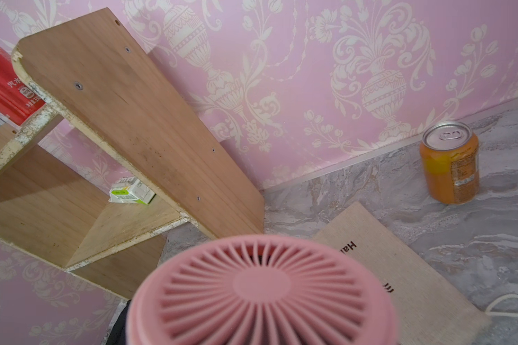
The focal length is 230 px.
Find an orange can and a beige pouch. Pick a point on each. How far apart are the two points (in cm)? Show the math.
Orange can: pixel (450, 163), depth ≈ 31.3 cm
Beige pouch: pixel (410, 296), depth ≈ 32.8 cm
Difference across the image ≈ 17.9 cm
Depth difference = 32.8 − 31.3 = 1.5 cm
Distance = √(difference across the image² + depth difference²) = √(17.9² + 1.5²) = 18.0 cm
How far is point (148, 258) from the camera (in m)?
0.70
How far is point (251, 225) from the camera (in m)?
0.52
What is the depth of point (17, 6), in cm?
43.6
